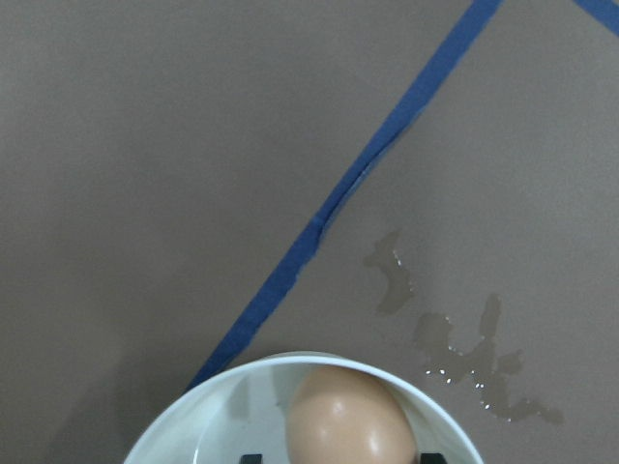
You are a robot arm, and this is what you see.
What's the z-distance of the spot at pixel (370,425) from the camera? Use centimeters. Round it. Approx. 15 cm
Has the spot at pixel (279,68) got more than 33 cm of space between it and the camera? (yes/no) No
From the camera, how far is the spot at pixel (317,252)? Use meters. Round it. Approx. 0.18 m
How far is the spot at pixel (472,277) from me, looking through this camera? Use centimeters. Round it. Approx. 18 cm
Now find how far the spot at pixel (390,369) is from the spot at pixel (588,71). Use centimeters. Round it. Approx. 15 cm
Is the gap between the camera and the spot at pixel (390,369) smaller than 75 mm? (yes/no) No
